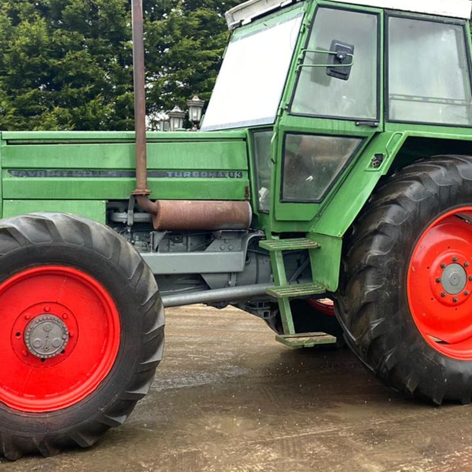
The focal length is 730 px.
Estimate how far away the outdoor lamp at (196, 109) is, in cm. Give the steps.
Edge pixels: (198, 95), (193, 127)
Actual size ≈ 36.2 cm
Apparent size = sqrt((198 - 193)^2 + (127 - 95)^2) = 32 px
Depth = focal length * actual size / apparent size = 730 * 36.2 / 32 = 825.8 cm
